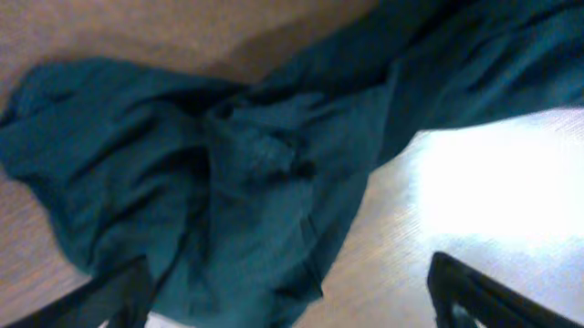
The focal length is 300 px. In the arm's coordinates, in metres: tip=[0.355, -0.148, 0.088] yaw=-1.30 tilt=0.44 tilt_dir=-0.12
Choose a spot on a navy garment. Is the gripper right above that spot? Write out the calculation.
Navy garment: at (199, 171)
Going straight down, the gripper lands at: (268, 217)
Gap right in the image ≈ -0.040 m
Gap up in the image ≈ 0.025 m
Image right, in the arm's axes = (cos(yaw), sin(yaw)) = (cos(-1.30), sin(-1.30)) = (0.267, -0.964)
Image up, in the arm's axes = (-sin(yaw), cos(yaw)) = (0.964, 0.267)
Move = gap right × image right + gap up × image up = -0.040 × (0.267, -0.964) + 0.025 × (0.964, 0.267) = (0.013, 0.045) m
Target = tip + move = (0.355, -0.148) + (0.013, 0.045) = (0.368, -0.103) m
Length of the move = √(0.013² + 0.045²) = 0.047 m
Lined up (within 0.02 m)? 0.047 ≥ 0.02, so no
